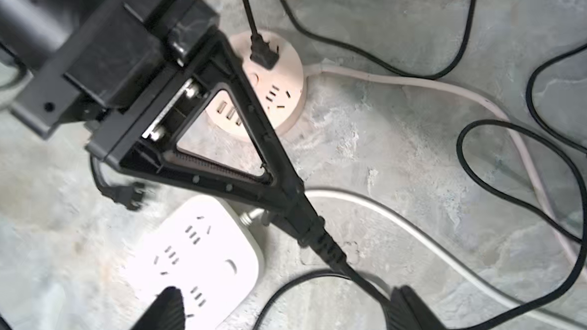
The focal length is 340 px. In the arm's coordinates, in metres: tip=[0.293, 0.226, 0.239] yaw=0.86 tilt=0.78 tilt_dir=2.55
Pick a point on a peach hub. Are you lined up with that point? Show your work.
Peach hub: pixel (275, 98)
Going straight down, the gripper lands at: (311, 253)
Gap right in the picture ≈ -0.031 m
Gap up in the picture ≈ 0.134 m
Picture right, in the arm's axes = (cos(yaw), sin(yaw)) = (cos(0.86), sin(0.86)) = (0.652, 0.758)
Picture up, in the arm's axes = (-sin(yaw), cos(yaw)) = (-0.758, 0.652)
Move = gap right × picture right + gap up × picture up = -0.031 × (0.652, 0.758) + 0.134 × (-0.758, 0.652) = (-0.122, 0.064) m
Goal = tip + move = (0.293, 0.226) + (-0.122, 0.064) = (0.171, 0.290) m
Distance to move = √((-0.122)² + 0.064²) = 0.138 m
Lined up (within 0.02 m)? 0.138 ≥ 0.02, so no
